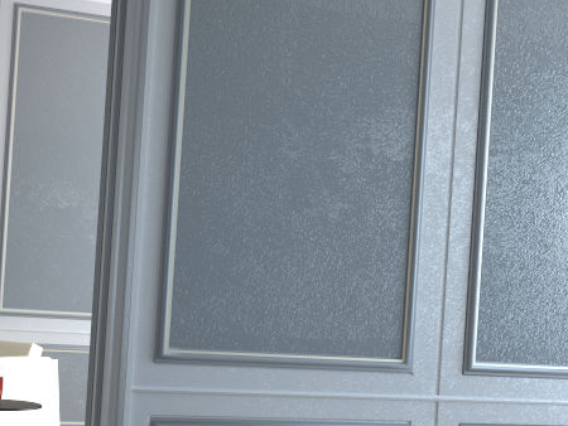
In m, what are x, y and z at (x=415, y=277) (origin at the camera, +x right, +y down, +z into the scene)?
(0.41, 0.20, 3.48)

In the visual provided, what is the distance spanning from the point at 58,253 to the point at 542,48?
384 cm

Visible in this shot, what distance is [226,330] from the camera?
3284 mm

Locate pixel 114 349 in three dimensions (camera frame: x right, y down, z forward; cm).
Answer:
(-48, 39, 319)

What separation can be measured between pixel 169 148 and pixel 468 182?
38.4 inches

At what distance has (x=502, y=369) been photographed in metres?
3.56

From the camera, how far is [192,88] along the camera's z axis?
130 inches

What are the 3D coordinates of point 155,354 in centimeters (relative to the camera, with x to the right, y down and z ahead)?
(-37, 41, 321)

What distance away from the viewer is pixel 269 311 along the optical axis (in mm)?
3331

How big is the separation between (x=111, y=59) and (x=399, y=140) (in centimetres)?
91

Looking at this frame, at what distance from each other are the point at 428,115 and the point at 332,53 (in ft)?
1.19

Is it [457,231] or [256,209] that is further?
[457,231]

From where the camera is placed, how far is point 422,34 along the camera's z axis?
3.54 m

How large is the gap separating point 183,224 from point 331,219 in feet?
1.51

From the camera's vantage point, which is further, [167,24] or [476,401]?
[476,401]

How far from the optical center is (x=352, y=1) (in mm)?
3470

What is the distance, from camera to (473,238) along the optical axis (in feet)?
11.7

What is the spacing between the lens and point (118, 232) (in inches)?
126

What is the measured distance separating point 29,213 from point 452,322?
379 centimetres

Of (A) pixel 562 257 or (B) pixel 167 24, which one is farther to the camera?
(A) pixel 562 257

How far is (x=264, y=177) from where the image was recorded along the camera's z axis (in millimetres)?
3348
